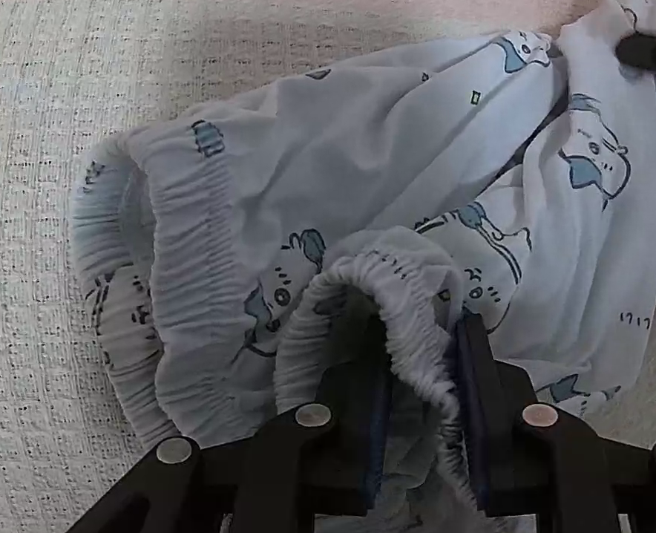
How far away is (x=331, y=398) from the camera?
91mm

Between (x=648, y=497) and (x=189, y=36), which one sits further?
(x=189, y=36)

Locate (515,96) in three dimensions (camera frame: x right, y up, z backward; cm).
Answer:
(6.2, 5.7, -13.6)

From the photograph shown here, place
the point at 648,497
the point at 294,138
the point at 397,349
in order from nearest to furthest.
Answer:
the point at 648,497, the point at 397,349, the point at 294,138

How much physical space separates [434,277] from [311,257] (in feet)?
0.114

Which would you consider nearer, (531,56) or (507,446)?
(507,446)

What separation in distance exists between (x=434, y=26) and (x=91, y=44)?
0.138 m

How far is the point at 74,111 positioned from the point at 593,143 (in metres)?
0.169

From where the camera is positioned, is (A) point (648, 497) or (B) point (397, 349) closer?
(A) point (648, 497)

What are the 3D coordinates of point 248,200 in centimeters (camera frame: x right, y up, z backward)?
(-2.2, 1.7, -12.1)

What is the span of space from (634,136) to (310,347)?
5.23 inches

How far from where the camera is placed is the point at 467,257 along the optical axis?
0.397ft

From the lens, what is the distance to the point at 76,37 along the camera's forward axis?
12.0cm

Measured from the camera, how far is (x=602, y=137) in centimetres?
12.9

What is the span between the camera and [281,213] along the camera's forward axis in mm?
125

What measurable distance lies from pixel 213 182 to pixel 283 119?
28 mm

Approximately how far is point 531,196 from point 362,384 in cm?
7.9

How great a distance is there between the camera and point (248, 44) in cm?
14.2

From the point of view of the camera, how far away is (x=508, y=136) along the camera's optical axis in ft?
0.448

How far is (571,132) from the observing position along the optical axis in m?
0.129

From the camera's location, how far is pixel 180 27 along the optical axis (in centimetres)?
13.4

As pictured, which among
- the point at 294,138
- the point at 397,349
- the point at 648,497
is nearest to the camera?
the point at 648,497

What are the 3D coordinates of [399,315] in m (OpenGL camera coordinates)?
(0.016, -0.011, -0.103)
